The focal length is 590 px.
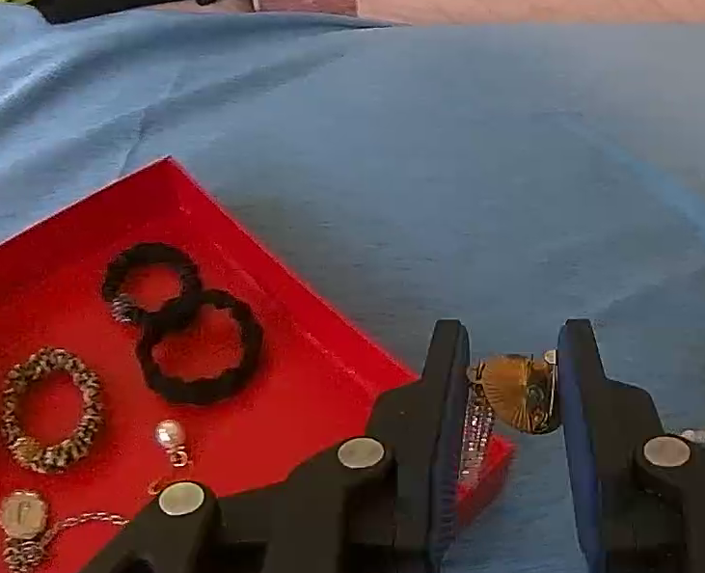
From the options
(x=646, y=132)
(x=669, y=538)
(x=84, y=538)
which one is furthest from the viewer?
(x=646, y=132)

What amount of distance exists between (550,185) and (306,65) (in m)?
0.23

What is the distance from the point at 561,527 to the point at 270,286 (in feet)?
0.53

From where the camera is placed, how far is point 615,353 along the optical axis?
0.805 ft

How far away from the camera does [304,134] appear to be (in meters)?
0.38

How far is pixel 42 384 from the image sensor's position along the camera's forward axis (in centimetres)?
25.0

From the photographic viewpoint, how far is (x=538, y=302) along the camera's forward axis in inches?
10.67

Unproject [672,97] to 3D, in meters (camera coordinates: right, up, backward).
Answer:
(0.242, 0.142, -0.387)

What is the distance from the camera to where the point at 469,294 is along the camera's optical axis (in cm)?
27.9

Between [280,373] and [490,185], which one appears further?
[490,185]

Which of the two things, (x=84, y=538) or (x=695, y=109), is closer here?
(x=84, y=538)

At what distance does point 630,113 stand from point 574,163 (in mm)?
83

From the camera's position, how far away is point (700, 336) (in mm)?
243

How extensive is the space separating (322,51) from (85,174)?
0.22 meters

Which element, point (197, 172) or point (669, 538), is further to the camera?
point (197, 172)

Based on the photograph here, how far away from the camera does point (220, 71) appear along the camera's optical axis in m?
0.44

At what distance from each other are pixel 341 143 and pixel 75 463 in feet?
0.82

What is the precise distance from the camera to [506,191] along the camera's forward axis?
12.95 inches

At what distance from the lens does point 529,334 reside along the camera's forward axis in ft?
0.85

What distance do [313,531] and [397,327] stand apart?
20.1 centimetres

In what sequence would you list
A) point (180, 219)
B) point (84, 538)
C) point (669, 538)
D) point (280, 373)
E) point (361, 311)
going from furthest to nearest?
point (180, 219), point (361, 311), point (280, 373), point (84, 538), point (669, 538)

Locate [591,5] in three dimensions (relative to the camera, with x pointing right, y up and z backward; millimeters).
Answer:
(233, 283, -511)

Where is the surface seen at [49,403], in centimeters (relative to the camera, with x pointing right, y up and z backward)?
(-14.1, -5.7, -24.3)
